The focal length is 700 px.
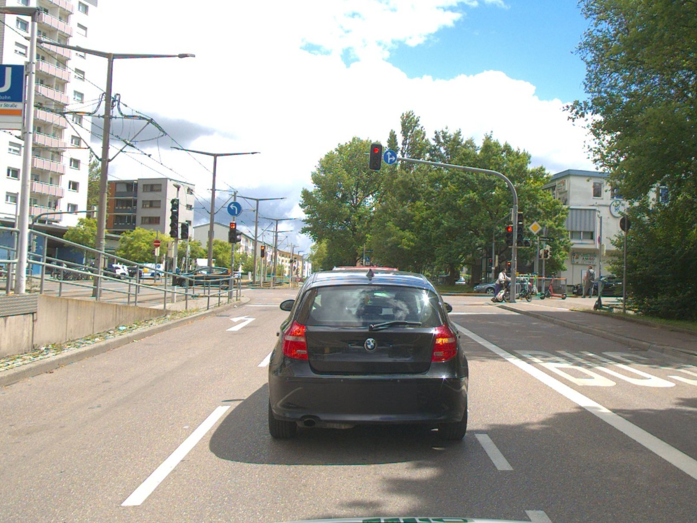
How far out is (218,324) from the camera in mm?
17501

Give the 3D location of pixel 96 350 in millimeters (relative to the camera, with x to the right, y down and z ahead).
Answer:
(-3990, 1346, 11347)

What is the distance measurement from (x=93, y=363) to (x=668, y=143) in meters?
12.0

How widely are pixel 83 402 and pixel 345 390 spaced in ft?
11.8

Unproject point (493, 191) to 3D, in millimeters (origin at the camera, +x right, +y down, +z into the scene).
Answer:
(13283, -6118, 63826)

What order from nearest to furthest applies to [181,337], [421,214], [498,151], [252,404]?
[252,404] < [181,337] < [498,151] < [421,214]

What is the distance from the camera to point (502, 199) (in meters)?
55.5

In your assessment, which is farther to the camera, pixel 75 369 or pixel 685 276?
pixel 685 276

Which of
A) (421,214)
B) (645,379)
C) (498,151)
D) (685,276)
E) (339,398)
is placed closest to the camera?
(339,398)

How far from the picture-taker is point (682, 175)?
55.5ft

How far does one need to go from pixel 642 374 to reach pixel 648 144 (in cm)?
613

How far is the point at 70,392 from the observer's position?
8.26 metres

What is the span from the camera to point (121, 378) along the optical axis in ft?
30.5

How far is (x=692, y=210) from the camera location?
1975cm

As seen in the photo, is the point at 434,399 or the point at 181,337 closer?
the point at 434,399

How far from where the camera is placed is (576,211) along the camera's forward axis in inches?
2432

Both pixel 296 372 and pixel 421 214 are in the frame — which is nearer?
pixel 296 372

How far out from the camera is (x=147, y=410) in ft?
24.0

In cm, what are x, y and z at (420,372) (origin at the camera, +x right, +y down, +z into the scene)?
(56, 83, 551)

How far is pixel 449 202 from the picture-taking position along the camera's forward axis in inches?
2306

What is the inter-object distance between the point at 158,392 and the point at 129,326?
6.58m

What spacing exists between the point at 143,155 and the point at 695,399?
83.2 feet

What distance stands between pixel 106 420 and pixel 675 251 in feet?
60.5
